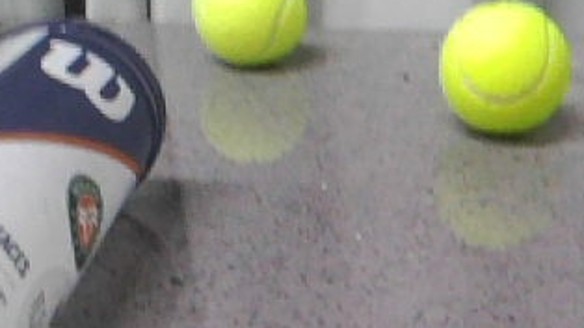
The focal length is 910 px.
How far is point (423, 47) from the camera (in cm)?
61.8
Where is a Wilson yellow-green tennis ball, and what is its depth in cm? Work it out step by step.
Location: (506, 53)
Endpoints: (439, 66), (570, 66)
Size in the image = 570 - 439 = 131 px
Real size ≈ 6.5 cm
Distance from the camera = focal length · real size / size in the image = 910 · 6.5 / 131 = 45.2 cm
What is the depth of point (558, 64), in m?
0.452
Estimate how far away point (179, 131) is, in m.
0.457
